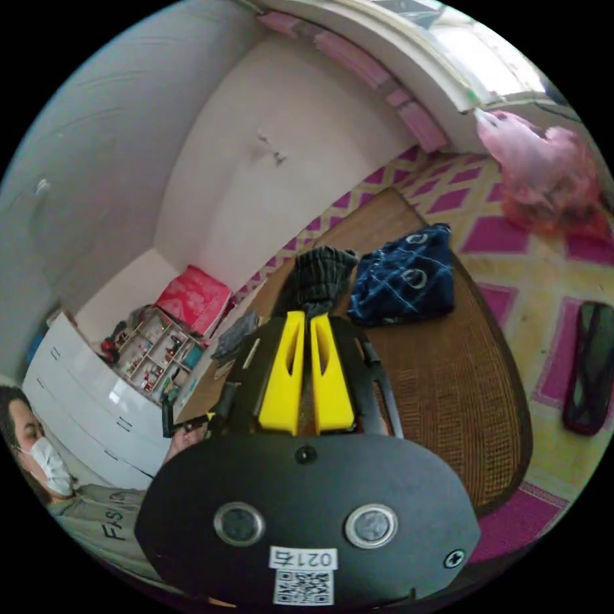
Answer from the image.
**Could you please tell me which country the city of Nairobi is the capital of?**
Kenya

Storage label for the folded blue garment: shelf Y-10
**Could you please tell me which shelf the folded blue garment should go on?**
Shelf Y-10

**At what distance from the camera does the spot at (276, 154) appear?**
approximately 1.52 m

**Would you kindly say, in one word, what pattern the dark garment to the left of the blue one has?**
Stripes

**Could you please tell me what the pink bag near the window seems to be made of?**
Thin plastic

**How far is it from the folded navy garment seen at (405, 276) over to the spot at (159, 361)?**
approximately 3.48 m

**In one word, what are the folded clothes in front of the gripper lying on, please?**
Mat

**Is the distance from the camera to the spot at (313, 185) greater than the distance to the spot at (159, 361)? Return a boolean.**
false

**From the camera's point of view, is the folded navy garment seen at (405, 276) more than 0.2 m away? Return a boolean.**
true

